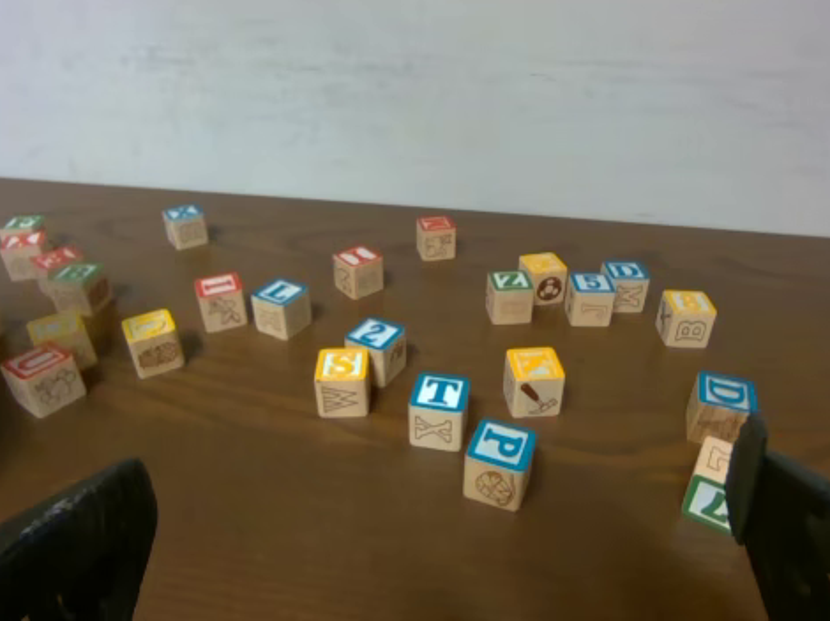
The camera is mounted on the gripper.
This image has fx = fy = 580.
Q: If the image were rotated 180 degrees, which side would the yellow-faced cube at pixel (x=684, y=321) be on, left or right?
A: left
Q: Seen from the camera, does reaching the block at pixel (x=500, y=450) from its right put the hand between the yellow-faced cube at pixel (x=684, y=321) and the block at pixel (x=500, y=450)?
A: yes
